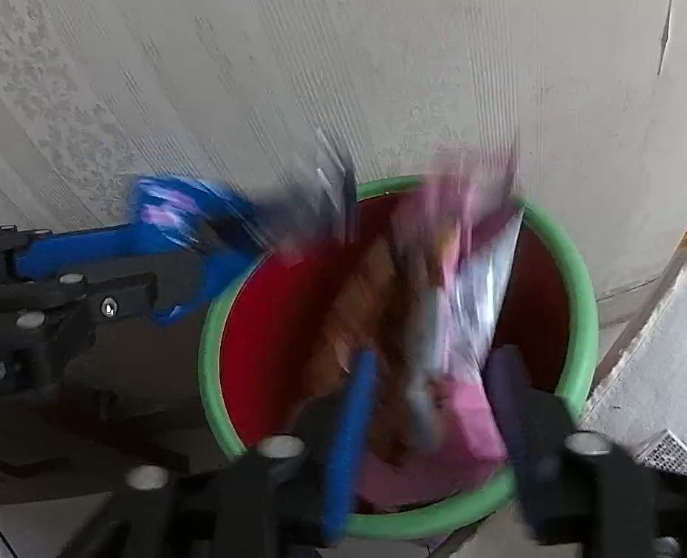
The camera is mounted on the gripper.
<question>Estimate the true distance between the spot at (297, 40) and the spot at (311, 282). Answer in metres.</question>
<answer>0.187 metres.</answer>
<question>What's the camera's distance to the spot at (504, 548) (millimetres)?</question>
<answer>197 millimetres.</answer>
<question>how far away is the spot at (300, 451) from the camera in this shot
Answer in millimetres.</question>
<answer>83 millimetres.</answer>
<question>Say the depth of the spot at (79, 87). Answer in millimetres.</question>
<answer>270 millimetres.</answer>
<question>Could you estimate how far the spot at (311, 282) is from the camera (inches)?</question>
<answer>14.6 inches.</answer>
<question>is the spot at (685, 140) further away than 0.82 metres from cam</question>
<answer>No.</answer>
